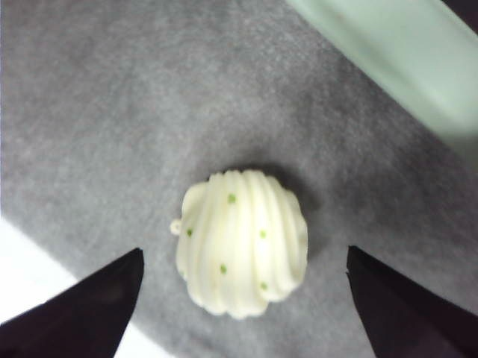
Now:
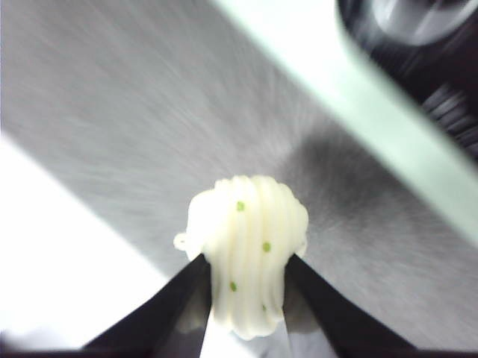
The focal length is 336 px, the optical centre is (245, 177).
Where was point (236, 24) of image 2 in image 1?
out of view
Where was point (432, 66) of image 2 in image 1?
out of view
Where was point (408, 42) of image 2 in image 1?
out of view
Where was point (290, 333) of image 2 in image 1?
on the gripper
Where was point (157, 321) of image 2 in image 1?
on the gripper
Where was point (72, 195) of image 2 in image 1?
out of view
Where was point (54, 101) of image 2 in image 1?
out of view
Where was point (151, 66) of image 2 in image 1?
out of view
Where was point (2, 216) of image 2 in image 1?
out of view
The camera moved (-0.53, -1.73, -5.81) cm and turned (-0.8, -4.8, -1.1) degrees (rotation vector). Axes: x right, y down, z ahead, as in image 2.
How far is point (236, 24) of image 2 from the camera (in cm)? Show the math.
Match in image 1: out of view, so can't triangulate
Depth by eye ~ 18.7 cm
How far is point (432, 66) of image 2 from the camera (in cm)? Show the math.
Match in image 1: out of view, so can't triangulate
Depth by eye ~ 12.2 cm
